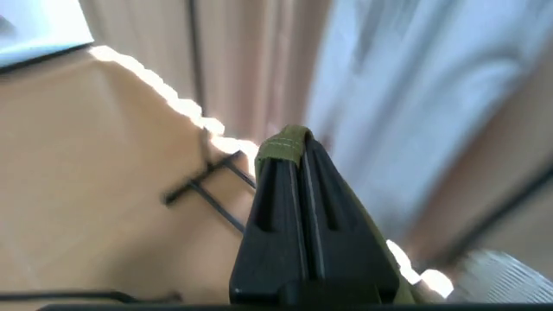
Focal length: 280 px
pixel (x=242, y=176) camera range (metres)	1.02
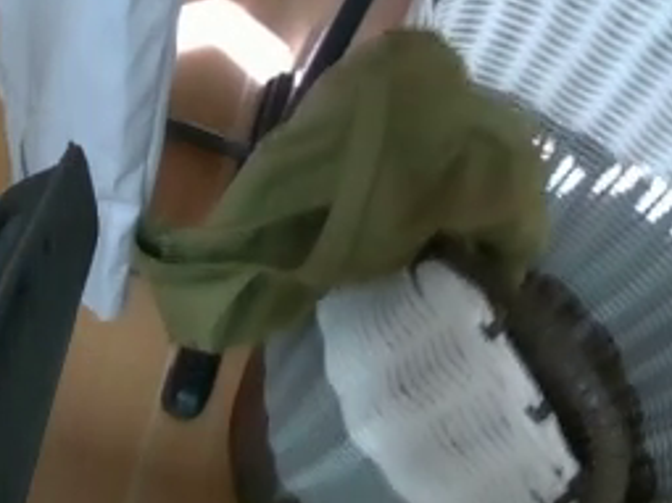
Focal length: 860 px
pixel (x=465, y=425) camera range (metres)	0.39
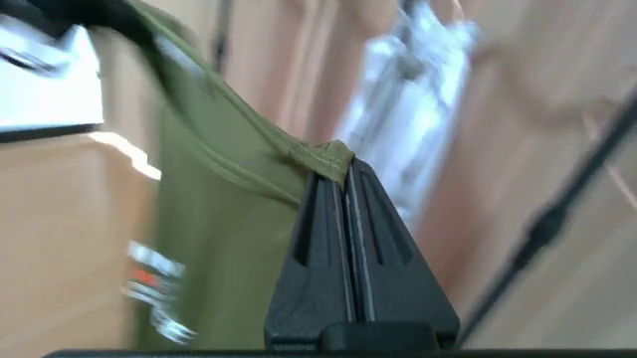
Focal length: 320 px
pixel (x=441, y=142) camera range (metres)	0.58
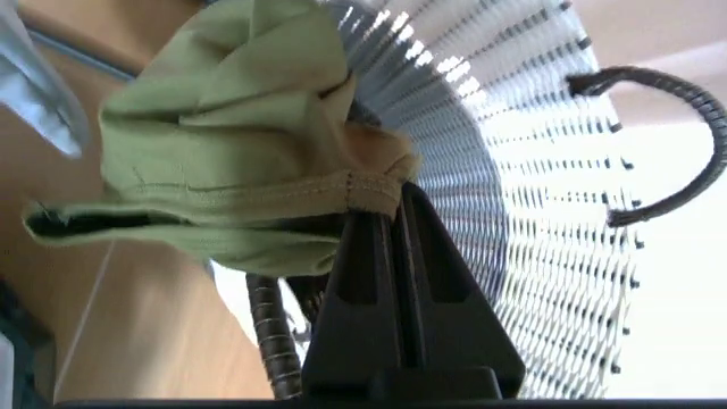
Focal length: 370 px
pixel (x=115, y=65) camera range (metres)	0.48
